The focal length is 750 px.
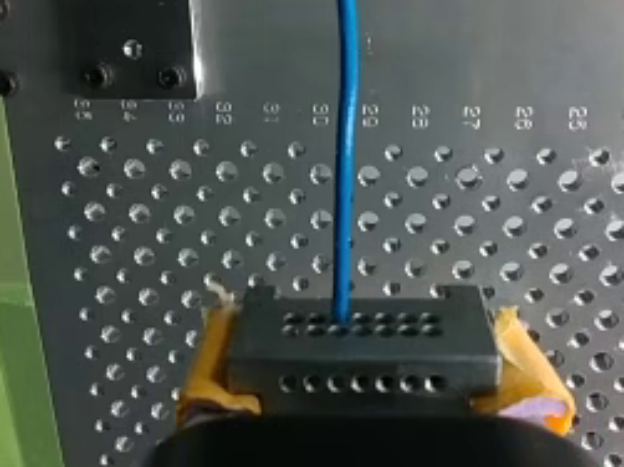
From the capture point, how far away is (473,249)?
1.013 ft

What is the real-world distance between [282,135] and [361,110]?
0.113 feet

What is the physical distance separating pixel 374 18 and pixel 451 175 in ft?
0.225

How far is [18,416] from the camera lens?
379mm

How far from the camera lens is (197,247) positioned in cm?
33.0

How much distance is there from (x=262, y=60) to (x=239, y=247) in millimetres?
81

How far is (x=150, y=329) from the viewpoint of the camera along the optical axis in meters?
0.349

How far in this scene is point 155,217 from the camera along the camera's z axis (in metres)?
0.328

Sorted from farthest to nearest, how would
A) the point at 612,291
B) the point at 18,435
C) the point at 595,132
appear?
1. the point at 18,435
2. the point at 612,291
3. the point at 595,132

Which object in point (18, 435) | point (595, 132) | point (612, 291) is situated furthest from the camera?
point (18, 435)

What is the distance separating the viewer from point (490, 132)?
0.291m

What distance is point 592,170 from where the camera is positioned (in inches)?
11.39

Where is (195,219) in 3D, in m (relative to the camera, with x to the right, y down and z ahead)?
(-0.050, -0.006, 0.325)

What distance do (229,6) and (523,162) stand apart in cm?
13.0

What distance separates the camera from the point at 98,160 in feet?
1.060

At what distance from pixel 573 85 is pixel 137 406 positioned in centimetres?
24.5

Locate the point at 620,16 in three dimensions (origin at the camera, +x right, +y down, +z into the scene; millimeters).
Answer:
(112, -79, 268)

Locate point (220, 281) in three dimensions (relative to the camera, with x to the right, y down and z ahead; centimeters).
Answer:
(-4.1, 2.2, 33.4)

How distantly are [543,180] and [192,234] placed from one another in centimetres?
14.9

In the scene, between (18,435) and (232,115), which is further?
(18,435)

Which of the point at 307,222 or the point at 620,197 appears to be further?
the point at 307,222

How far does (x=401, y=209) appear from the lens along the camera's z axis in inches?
12.13

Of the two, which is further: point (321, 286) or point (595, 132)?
point (321, 286)
